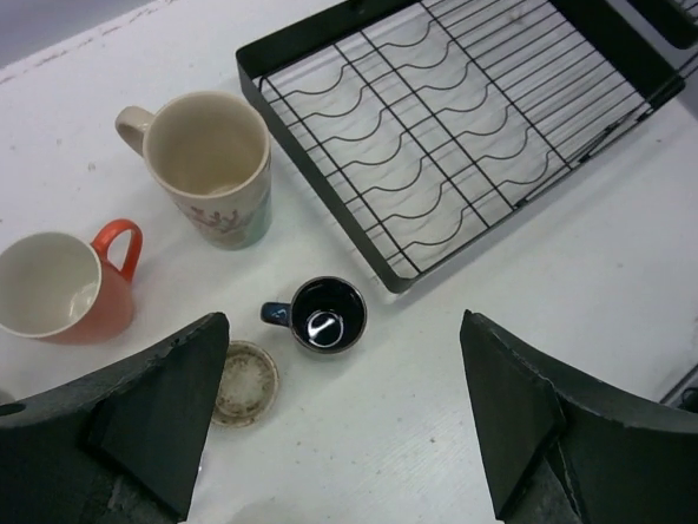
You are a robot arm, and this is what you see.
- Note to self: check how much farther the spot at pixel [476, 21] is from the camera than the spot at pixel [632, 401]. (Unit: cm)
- about 48.3cm
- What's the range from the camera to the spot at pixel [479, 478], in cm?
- about 41.3cm
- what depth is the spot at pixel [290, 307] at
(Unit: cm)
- about 37.2cm
